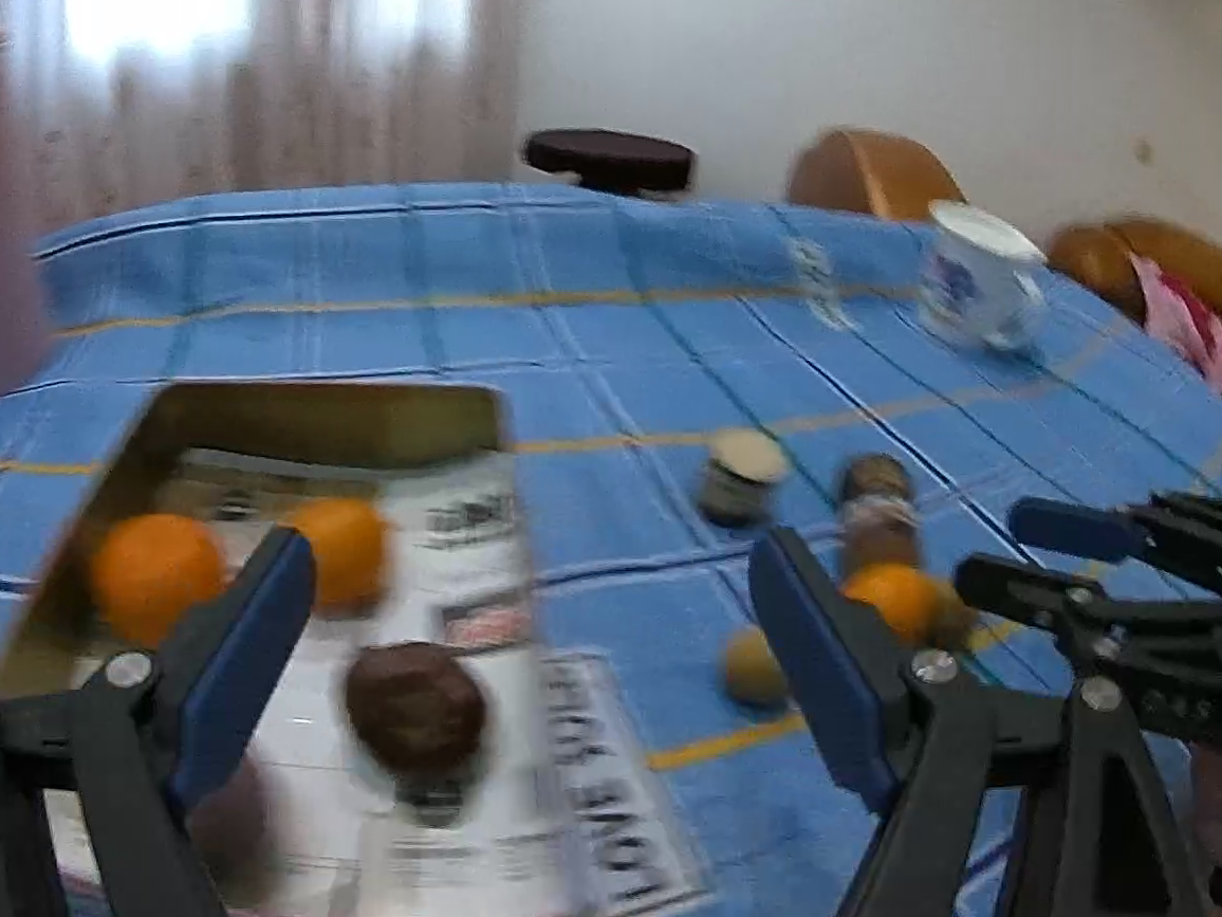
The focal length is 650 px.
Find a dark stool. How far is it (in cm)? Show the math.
Position in the image: (614, 163)
Edge pixels: (523, 148), (691, 174)
Apparent span = √((691 − 523)² + (174 − 148)²) = 170 px
Actual span ≈ 57.3 cm
Depth = focal length × actual span ÷ apparent span = 650 × 57.3 ÷ 170 = 219.1 cm
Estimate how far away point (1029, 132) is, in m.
1.933
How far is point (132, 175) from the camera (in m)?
1.026
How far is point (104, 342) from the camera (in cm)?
35.0
